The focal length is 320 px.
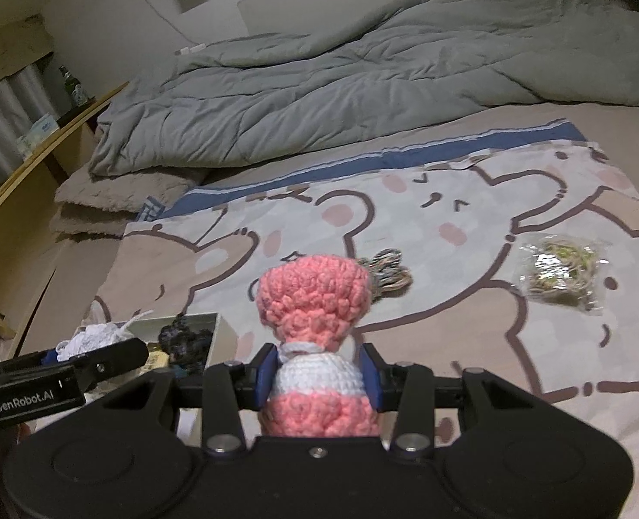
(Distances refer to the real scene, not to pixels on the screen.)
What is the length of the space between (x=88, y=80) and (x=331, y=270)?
5.034ft

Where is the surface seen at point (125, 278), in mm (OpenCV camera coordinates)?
(-374, 35, 542)

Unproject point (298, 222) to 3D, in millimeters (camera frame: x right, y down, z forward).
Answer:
(-31, -56, 492)

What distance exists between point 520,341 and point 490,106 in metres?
0.568

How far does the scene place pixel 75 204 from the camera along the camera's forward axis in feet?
2.374

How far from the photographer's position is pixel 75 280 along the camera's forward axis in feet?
2.120

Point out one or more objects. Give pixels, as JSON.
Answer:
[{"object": "clear plastic bag", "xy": [559, 275]}]

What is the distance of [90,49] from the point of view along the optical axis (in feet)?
2.903

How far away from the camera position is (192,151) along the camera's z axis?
668 millimetres

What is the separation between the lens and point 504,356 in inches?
10.37

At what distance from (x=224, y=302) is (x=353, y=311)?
0.335 meters

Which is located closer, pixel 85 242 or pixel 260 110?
pixel 260 110

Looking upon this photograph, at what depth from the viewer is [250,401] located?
9.2 centimetres

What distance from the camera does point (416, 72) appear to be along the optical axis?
607 millimetres

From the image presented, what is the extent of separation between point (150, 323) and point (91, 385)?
0.939 ft

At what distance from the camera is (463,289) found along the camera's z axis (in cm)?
33.5

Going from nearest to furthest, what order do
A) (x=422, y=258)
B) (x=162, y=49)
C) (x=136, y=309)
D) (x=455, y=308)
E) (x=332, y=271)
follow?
(x=332, y=271)
(x=455, y=308)
(x=422, y=258)
(x=136, y=309)
(x=162, y=49)

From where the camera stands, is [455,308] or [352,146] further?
[352,146]
